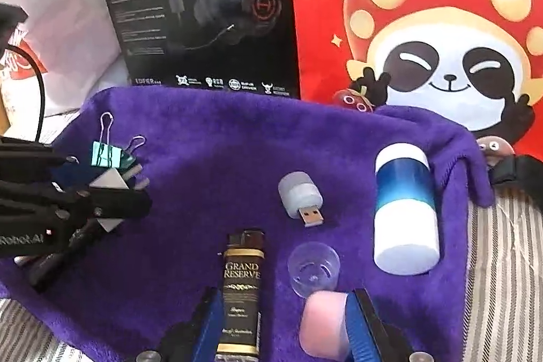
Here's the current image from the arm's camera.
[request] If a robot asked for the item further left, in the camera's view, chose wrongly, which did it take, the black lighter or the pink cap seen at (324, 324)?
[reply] the pink cap
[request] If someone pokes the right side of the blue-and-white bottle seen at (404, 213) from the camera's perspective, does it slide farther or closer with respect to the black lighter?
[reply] closer
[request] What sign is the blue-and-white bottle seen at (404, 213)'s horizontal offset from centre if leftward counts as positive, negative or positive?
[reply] negative
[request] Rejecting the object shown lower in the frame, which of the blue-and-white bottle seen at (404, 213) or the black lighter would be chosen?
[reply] the blue-and-white bottle
